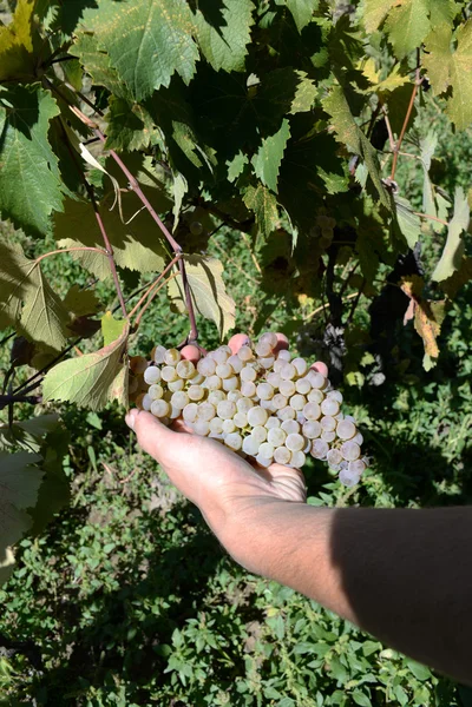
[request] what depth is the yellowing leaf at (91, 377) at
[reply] 28.9 inches
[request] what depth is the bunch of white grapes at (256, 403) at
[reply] 31.4 inches
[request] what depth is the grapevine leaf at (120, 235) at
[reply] 34.2 inches
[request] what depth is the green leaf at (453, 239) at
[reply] 40.2 inches
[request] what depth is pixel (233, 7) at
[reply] 27.8 inches
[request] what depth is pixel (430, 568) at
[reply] 22.7 inches
